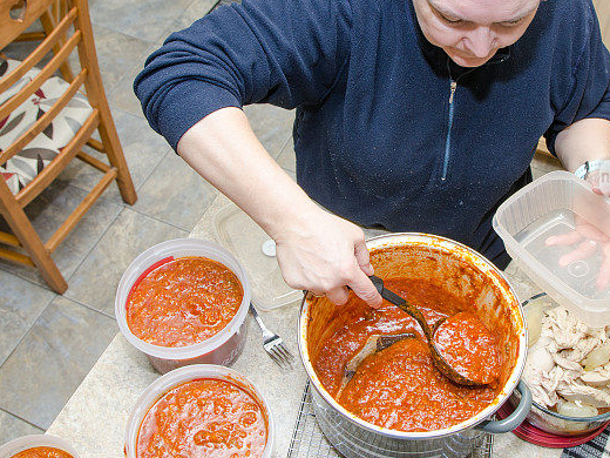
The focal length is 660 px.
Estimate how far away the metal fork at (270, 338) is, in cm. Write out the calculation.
Endpoints: (249, 310), (292, 365)
Physical size ≈ 11.5 cm
Size in pixels = √((292 − 249)² + (365 − 310)²) = 70 px
Distance = focal length × physical size ÷ size in pixels = 660 × 11.5 ÷ 70 = 108.4 cm
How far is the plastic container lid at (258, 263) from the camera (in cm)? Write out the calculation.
Endpoints: (225, 206), (283, 306)
Physical size ≈ 21.8 cm
Size in pixels = √((283 − 225)² + (306 − 206)²) = 116 px
Distance = focal length × physical size ÷ size in pixels = 660 × 21.8 ÷ 116 = 124.0 cm
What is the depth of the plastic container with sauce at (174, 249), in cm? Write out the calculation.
Endpoints: (114, 301), (249, 301)
Physical size ≈ 21.5 cm
Size in pixels = 249 − 114 = 135 px
Distance = focal length × physical size ÷ size in pixels = 660 × 21.5 ÷ 135 = 105.1 cm
